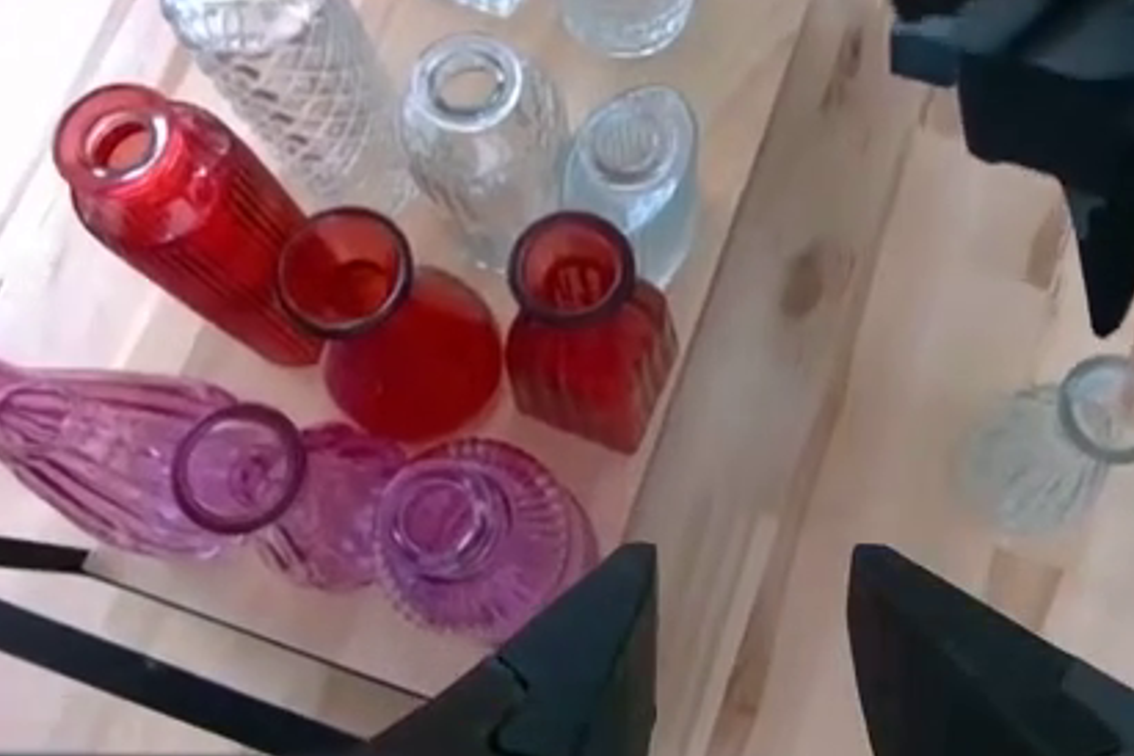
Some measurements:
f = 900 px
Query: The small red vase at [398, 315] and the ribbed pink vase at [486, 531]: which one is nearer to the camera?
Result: ribbed pink vase
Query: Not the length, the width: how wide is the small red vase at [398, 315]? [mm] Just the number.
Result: 57
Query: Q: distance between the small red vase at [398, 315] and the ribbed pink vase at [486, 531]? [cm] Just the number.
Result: 8.0
